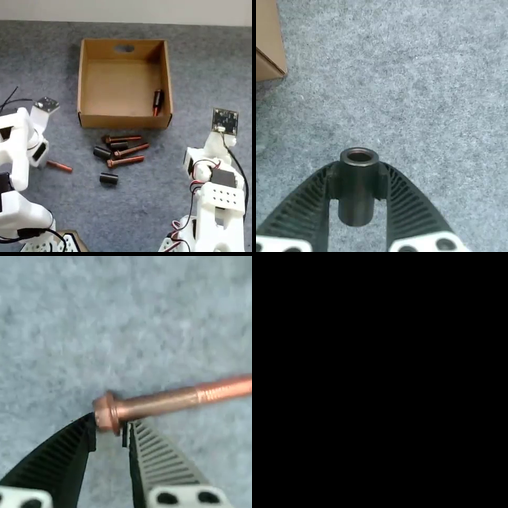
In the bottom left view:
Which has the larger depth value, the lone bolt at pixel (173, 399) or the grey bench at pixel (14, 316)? the lone bolt
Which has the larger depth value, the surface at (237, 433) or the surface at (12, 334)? the surface at (237, 433)
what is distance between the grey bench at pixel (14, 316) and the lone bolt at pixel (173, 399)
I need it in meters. 0.077 meters
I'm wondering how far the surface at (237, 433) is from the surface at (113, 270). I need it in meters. 0.106 meters
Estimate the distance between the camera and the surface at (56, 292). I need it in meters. 0.091 meters
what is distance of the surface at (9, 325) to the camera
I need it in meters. 0.094 meters
